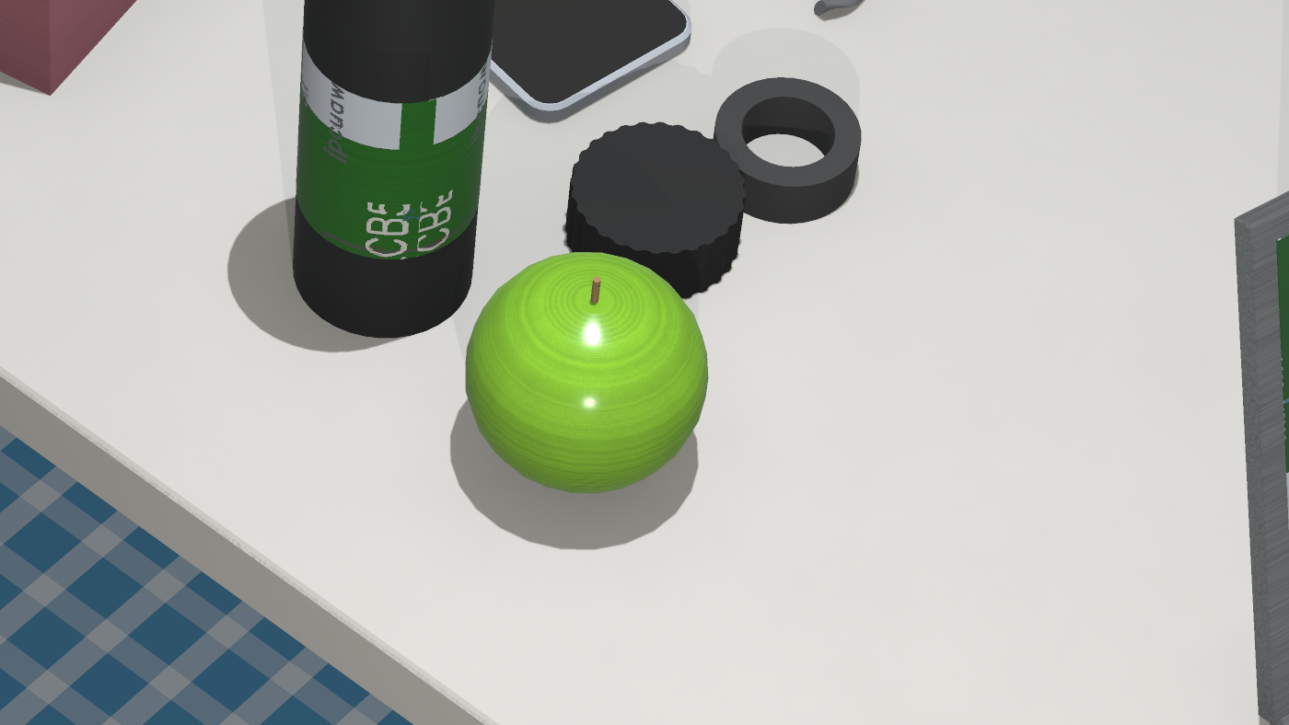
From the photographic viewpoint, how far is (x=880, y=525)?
171.8 centimetres

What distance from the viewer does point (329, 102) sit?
167.6 cm

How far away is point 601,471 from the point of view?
168.0 cm

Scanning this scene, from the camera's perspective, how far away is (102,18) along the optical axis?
5.973ft

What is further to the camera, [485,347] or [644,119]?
[644,119]

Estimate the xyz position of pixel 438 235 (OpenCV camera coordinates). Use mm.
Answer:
(-67, -41, 1720)

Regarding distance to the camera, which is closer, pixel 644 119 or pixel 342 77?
pixel 342 77

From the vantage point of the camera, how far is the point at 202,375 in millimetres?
1736

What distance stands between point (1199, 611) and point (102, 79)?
419 millimetres

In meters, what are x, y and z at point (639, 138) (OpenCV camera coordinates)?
(-0.002, -0.075, 1.785)

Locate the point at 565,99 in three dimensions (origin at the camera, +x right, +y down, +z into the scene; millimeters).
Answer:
(-27, -90, 1816)

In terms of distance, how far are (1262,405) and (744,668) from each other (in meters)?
0.19

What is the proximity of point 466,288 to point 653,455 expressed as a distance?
0.11 meters

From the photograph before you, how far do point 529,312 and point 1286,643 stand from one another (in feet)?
0.85

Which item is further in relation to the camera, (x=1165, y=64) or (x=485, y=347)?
(x=1165, y=64)

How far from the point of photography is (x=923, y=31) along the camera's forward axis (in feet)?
6.11

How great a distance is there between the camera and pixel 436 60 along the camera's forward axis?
1.65 m

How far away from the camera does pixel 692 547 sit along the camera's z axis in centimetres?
170.7

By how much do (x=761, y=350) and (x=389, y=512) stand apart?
0.469 ft

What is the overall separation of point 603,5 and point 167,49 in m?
0.15

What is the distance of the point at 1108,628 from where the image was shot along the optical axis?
5.574 feet
